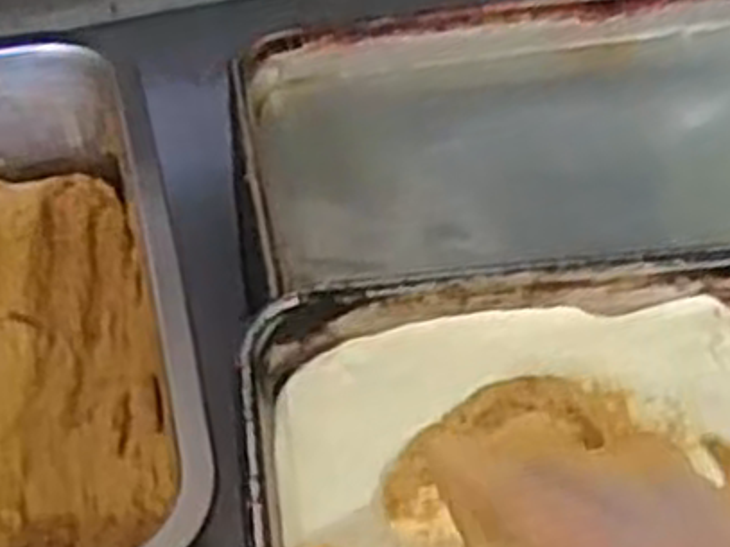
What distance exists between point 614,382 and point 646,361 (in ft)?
0.057

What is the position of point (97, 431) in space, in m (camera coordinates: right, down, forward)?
(-0.128, 0.076, 0.616)

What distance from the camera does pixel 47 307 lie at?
688 millimetres

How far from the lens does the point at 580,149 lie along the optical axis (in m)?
0.668

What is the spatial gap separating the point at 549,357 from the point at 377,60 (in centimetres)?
24.1

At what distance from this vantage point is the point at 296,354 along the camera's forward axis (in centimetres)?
51.9

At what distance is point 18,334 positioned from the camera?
66.9 cm

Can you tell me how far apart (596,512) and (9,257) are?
0.453 meters

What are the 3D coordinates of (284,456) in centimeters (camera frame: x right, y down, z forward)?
(-3.0, 6.8, 47.9)

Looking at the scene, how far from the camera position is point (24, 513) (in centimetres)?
60.0

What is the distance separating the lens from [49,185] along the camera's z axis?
720 millimetres

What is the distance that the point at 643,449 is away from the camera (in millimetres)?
388

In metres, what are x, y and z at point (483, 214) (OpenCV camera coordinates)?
(0.054, -0.027, 0.621)

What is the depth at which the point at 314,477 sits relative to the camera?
471mm

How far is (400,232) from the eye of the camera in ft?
1.997
